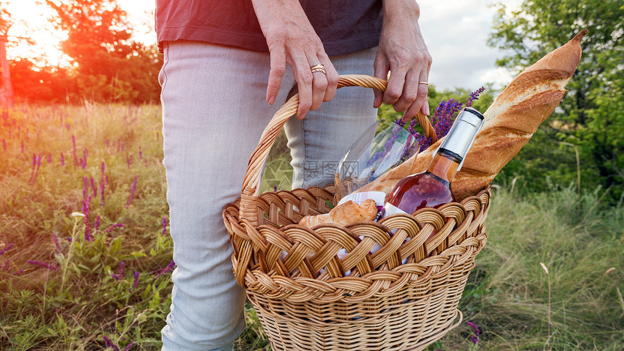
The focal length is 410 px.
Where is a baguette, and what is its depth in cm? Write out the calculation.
Pixel: (501, 125)
Edges: (358, 190), (586, 31)
Size in the image = sqrt((586 - 358)^2 + (190 - 31)^2) = 278 px
Physical size: about 40.1 cm
Distance = focal length * physical size / size in the image = 410 * 40.1 / 278 = 59.1 cm
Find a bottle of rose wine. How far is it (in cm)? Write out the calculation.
Pixel: (437, 169)
Edges: (387, 215), (481, 114)
Size in the image = sqrt((481 - 387)^2 + (215 - 114)^2) = 138 px
Physical size: about 18.2 cm
Distance = focal length * physical size / size in the image = 410 * 18.2 / 138 = 54.1 cm
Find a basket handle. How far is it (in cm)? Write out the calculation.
Pixel: (277, 125)
Edges: (242, 182), (386, 85)
Size in the image = sqrt((386 - 242)^2 + (182 - 85)^2) = 174 px
Physical size: about 21.1 cm
Distance = focal length * physical size / size in the image = 410 * 21.1 / 174 = 49.7 cm
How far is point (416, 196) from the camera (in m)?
0.55
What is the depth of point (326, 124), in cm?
75.9
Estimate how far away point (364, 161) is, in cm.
65.7
